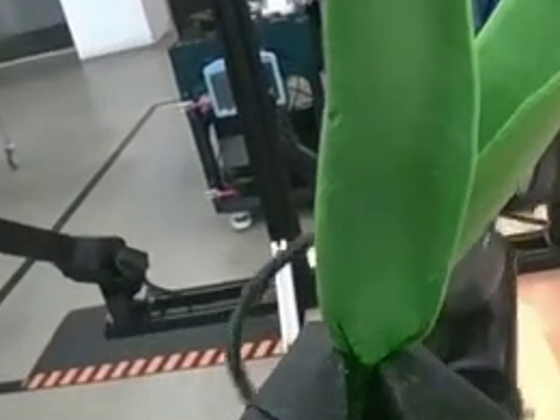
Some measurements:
Camera-to-leaves @ [395, 246] range? Use metres. Answer: 0.09
Given the point at [315, 70] and the point at [412, 347], return the one farther from the camera. Answer: point at [315, 70]
Looking at this photo, what's the depth of the point at [63, 98]? Use metres. Answer: 5.66
Give me the range from the camera to the point at [16, 11]. Use metres. Answer: 5.36
nearer the camera? the point at [14, 102] or the point at [216, 9] Answer: point at [216, 9]
Camera-to-point at [46, 302] range? Use metres. Answer: 3.00
Based on this photo, what's the distance between the leaves @ [395, 246] and the point at [14, 102]? Use metres. Answer: 5.99
